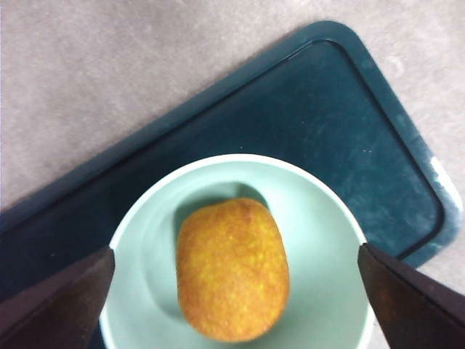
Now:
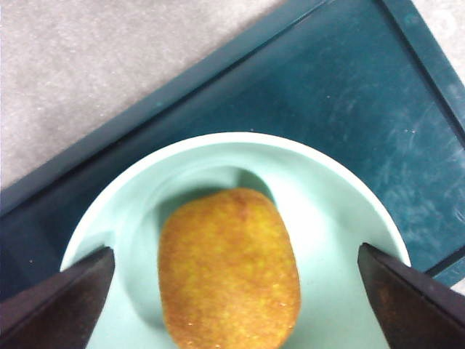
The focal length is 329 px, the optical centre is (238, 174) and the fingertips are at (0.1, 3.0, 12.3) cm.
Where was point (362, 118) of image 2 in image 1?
[329, 140]
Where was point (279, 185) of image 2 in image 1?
[272, 195]
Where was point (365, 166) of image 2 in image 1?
[332, 178]
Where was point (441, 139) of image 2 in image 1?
[392, 158]
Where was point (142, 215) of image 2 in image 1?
[161, 219]
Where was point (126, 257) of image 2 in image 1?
[148, 252]
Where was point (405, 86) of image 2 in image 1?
[363, 116]
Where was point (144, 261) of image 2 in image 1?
[162, 254]
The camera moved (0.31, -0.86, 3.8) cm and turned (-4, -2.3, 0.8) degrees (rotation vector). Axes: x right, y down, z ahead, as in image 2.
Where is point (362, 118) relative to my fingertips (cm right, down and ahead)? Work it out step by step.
In image 1: (329, 140)
Lens distortion: small
With the camera's turn undone = (329, 140) rotated by (4, 2.3, -0.8) degrees = (344, 115)
Disparity in x = 344 - 362 = -18 px
Pixels from centre = 344 - 238 = 106 px
Depth = (focal length · move right - pixels from centre · move ahead) / disparity = (329 · 0.31 - 106 · 3.8) / (-18) = (101.99 - 402.8) / (-18) = -300.81 / (-18) = 16.7 cm
Right of the camera = (x - centre x) · depth / focal length = (362 - 238) · 16.7 / 329 = 6.3 cm
Down from the camera = (y - centre y) · depth / focal length = (118 - 174) · 16.7 / 329 = -2.8 cm
From the fingertips = (right, down, depth) - fingertips = (6.3, -2.8, 16.7) - (0.1, 3.0, 12.3) = (6.2, -5.8, 4.4) cm
Is that point where the fingertips would close? no
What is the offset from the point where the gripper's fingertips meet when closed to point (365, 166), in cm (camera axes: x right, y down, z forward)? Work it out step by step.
In image 1: (332, 178)
Lens distortion: small
With the camera's turn undone = (332, 178) rotated by (4, 2.3, -0.8) degrees = (347, 153)
Disparity in x = 347 - 365 = -18 px
Pixels from centre = 347 - 238 = 109 px
Depth = (focal length · move right - pixels from centre · move ahead) / disparity = (329 · 0.31 - 109 · 3.8) / (-18) = (101.99 - 414.2) / (-18) = -312.21 / (-18) = 17.3 cm
Right of the camera = (x - centre x) · depth / focal length = (365 - 238) · 17.3 / 329 = 6.7 cm
Down from the camera = (y - centre y) · depth / focal length = (166 - 174) · 17.3 / 329 = -0.4 cm
From the fingertips = (right, down, depth) - fingertips = (6.7, -0.4, 17.3) - (0.1, 3.0, 12.3) = (6.6, -3.4, 5.0) cm
Is that point where the fingertips would close? no
